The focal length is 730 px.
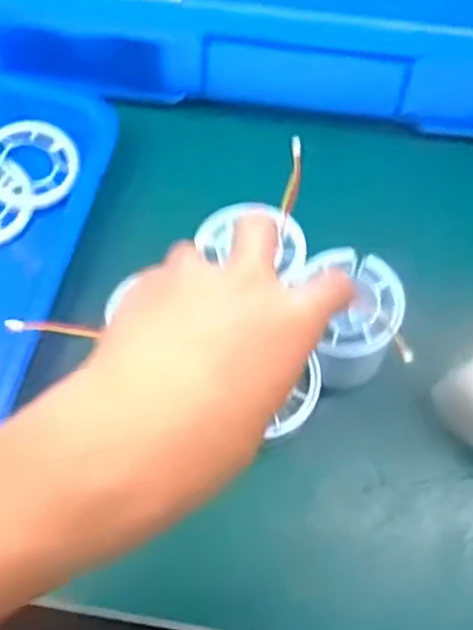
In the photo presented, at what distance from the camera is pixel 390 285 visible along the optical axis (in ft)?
1.152

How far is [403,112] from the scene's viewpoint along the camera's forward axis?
443mm

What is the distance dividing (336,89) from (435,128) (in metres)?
0.068

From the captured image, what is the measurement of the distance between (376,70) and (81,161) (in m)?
0.181

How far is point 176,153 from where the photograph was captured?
0.472m

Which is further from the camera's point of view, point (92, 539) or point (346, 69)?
point (346, 69)

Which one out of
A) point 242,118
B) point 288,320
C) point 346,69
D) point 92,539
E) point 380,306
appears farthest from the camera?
point 242,118

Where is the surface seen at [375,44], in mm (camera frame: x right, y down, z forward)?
(76, -149, 398)

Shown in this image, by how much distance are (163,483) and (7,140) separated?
0.966 feet

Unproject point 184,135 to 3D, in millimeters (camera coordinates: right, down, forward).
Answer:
(-33, -116, 472)

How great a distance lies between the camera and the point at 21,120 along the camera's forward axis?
449 mm

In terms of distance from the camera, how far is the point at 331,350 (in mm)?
345

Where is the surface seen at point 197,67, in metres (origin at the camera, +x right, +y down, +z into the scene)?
(-0.023, -0.147, 0.432)

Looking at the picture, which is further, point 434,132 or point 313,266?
point 434,132

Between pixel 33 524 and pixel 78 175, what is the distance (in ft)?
0.877

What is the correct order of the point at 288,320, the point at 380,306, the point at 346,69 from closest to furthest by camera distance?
the point at 288,320
the point at 380,306
the point at 346,69

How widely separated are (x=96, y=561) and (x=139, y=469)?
0.098 feet

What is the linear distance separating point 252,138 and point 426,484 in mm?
250

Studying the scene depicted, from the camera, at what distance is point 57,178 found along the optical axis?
0.440m

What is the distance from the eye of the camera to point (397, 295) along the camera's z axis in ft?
1.154

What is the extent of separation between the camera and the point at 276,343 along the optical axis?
25.9 centimetres

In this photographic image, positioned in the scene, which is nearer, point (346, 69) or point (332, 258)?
point (332, 258)

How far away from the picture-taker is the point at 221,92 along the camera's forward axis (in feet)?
1.487
